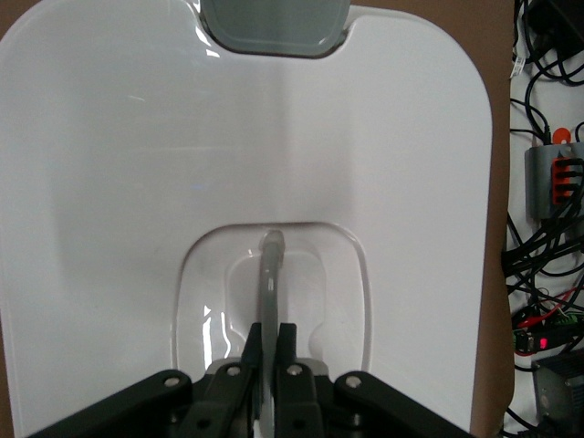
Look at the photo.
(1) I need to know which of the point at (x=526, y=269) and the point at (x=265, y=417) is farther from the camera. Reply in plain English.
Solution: The point at (x=526, y=269).
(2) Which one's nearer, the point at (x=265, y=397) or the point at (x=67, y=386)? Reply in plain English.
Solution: Pretty sure it's the point at (x=265, y=397).
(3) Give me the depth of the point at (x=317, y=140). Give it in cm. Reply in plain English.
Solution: Approximately 16.1cm.
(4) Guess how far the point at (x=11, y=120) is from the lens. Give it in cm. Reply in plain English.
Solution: That's 13.7cm.
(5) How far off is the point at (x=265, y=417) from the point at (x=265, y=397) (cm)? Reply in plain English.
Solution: About 0.8cm.
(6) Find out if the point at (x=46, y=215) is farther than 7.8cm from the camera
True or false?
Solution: true
